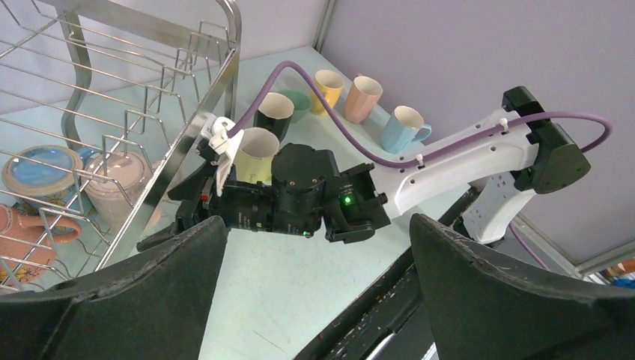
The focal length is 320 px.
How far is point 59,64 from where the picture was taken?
63.8cm

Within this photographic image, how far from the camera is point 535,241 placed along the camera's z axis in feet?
2.732

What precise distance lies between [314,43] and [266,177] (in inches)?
26.47

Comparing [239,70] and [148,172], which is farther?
[239,70]

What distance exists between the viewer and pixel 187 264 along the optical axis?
0.106 m

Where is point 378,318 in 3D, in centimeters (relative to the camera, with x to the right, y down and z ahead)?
(11.0, 25.3, 59.3)

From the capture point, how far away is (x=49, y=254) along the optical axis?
446 mm

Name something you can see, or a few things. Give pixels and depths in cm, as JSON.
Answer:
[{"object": "dish rack", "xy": [187, 127], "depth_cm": 26.9}]

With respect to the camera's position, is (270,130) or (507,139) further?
(270,130)

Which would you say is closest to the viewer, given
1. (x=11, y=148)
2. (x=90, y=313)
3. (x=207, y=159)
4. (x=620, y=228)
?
(x=90, y=313)

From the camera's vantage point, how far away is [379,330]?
580mm

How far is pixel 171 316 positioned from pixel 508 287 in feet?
0.297

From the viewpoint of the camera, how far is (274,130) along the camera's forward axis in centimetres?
70.8

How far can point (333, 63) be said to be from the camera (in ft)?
3.727

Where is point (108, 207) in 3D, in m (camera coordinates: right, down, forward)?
(-0.288, 0.036, 0.438)

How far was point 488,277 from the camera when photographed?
8.0 cm

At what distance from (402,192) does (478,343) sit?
290 mm

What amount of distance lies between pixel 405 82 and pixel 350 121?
0.722 ft
